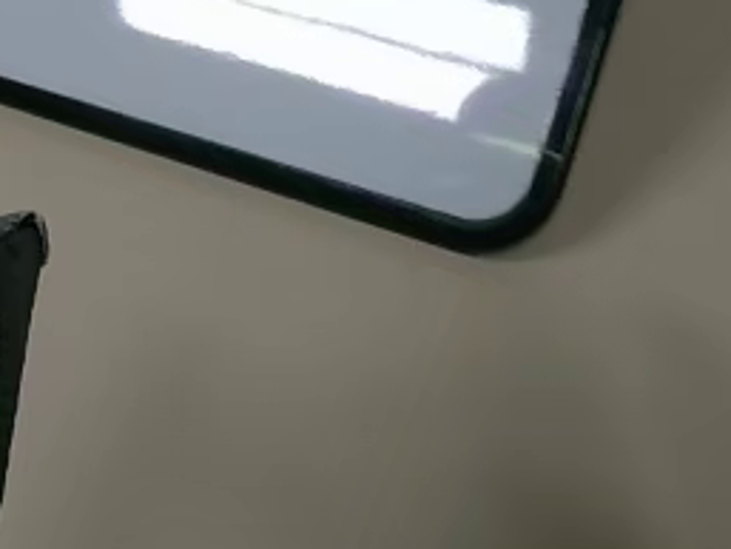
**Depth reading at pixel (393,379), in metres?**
0.180

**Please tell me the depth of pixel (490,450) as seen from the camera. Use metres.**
0.169

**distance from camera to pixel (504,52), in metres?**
0.190

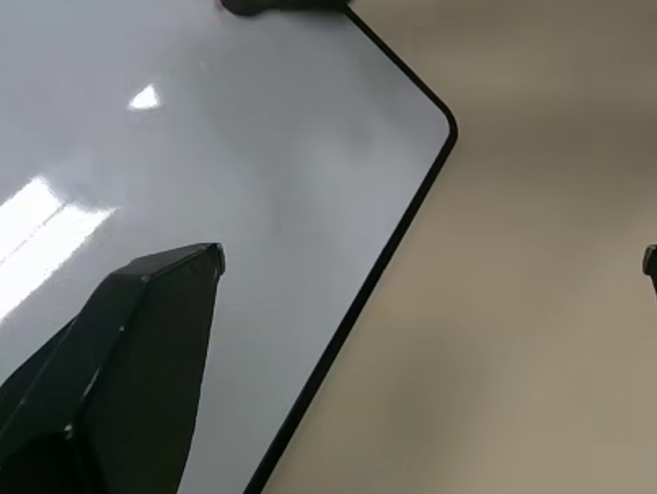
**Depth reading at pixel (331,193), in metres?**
0.234

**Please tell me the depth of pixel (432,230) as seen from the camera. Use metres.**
0.256

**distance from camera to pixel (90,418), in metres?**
0.064

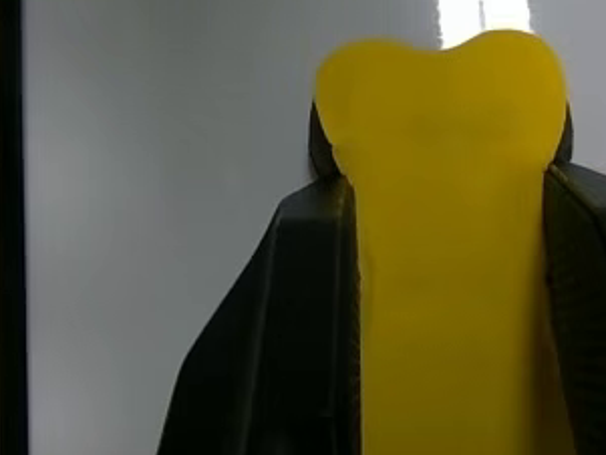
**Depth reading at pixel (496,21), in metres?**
0.120

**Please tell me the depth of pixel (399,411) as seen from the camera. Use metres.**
0.090

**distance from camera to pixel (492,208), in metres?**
0.092

